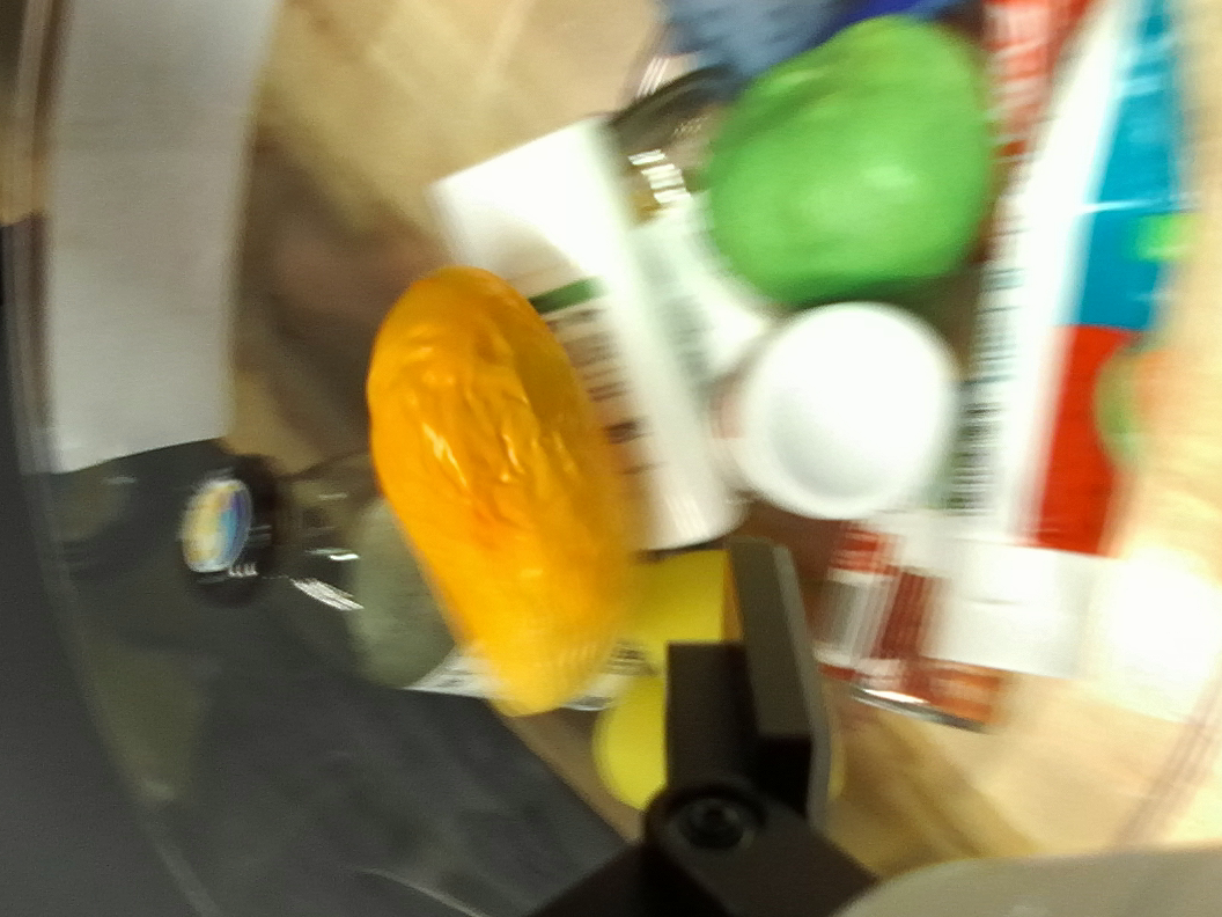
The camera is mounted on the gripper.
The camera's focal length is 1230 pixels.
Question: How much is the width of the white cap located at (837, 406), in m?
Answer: 0.051 m

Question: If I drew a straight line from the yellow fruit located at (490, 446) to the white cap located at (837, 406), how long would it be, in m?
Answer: 0.085 m

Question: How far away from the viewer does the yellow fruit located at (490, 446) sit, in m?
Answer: 0.302 m

